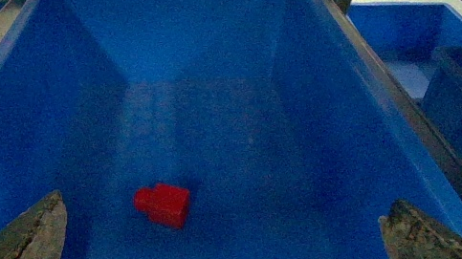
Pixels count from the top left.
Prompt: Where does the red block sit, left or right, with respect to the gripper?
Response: Hmm, left.

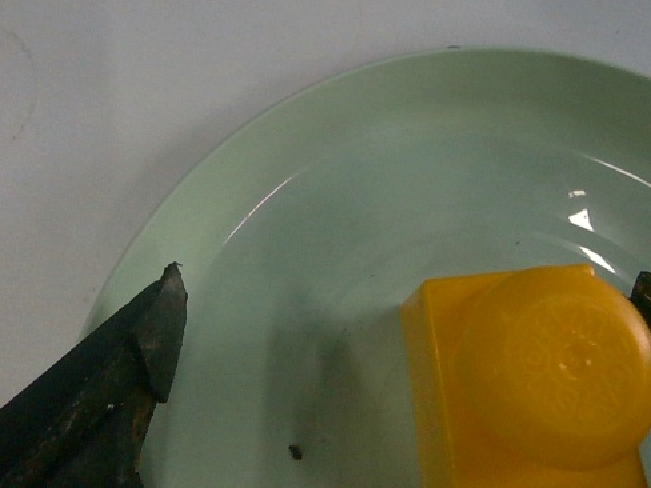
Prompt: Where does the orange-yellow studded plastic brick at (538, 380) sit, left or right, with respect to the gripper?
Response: Hmm, right.

